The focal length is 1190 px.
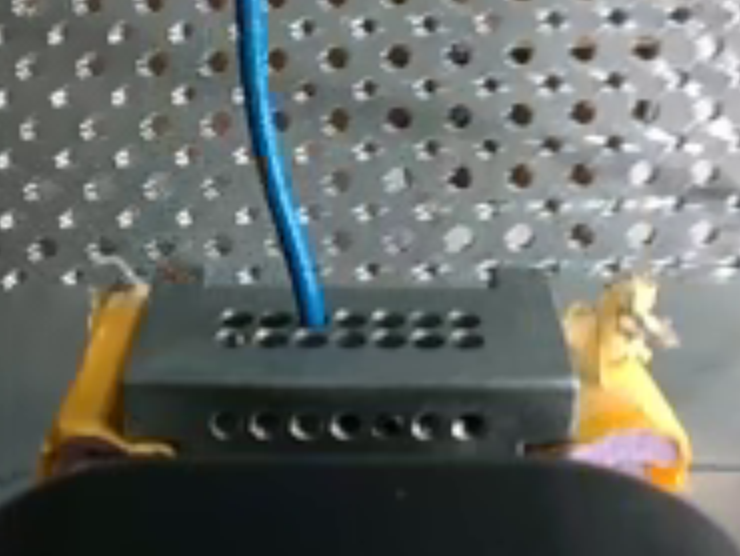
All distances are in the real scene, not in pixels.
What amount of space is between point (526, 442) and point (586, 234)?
11.52 inches

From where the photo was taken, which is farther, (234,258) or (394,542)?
(234,258)

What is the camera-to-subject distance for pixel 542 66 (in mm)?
388

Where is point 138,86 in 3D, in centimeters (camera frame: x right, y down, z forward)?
(-7.6, -6.3, 39.1)

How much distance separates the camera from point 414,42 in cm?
38.8

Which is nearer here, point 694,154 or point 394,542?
point 394,542

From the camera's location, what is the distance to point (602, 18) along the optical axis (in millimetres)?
386

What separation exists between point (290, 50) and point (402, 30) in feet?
0.121

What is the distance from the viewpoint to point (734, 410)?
0.404 m

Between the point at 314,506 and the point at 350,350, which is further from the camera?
the point at 350,350

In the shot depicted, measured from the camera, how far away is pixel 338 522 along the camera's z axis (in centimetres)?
8.1

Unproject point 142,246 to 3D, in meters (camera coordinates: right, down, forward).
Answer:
(-0.076, -0.011, 0.399)

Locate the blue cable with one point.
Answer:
(262, 74)

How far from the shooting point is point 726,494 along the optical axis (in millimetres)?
408

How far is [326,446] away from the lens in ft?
0.364

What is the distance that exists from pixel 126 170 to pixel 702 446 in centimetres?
21.4

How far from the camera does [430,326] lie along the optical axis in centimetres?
11.8

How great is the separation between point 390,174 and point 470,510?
31.8 cm

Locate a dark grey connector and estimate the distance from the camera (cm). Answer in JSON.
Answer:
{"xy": [342, 374], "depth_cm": 11.1}
